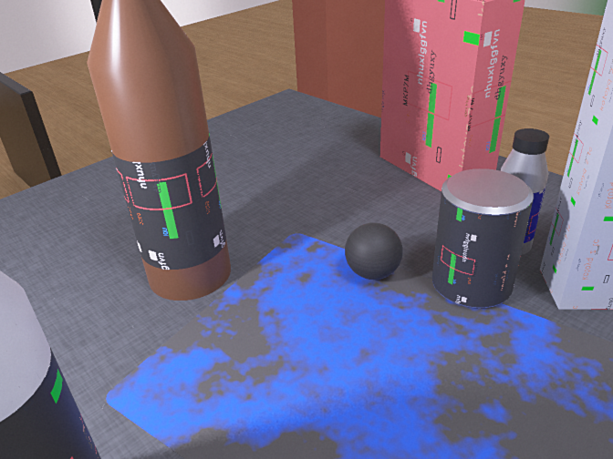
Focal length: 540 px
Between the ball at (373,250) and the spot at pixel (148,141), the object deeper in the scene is the ball at (373,250).
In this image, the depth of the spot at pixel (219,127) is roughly 88.3 centimeters.
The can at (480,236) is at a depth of 45.4 centimeters.
